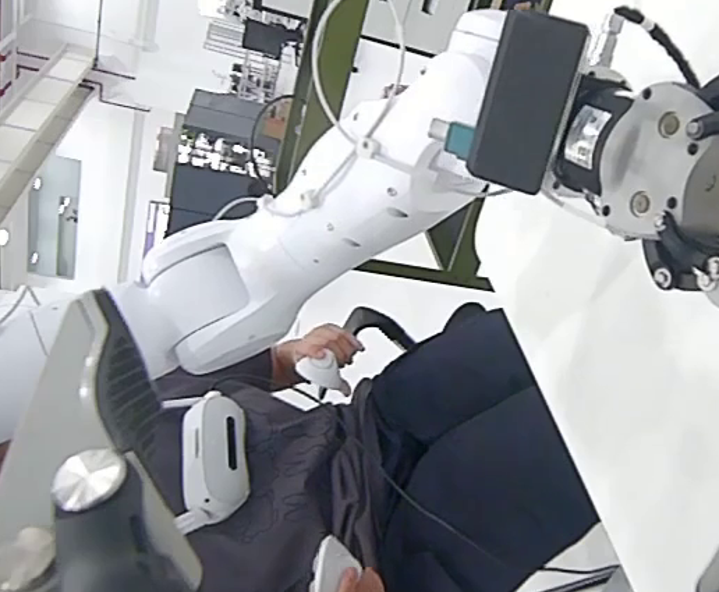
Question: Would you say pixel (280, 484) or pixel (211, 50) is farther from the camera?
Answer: pixel (211, 50)

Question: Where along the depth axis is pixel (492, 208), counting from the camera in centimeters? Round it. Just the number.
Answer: 75

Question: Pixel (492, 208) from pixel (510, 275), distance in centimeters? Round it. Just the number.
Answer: 11

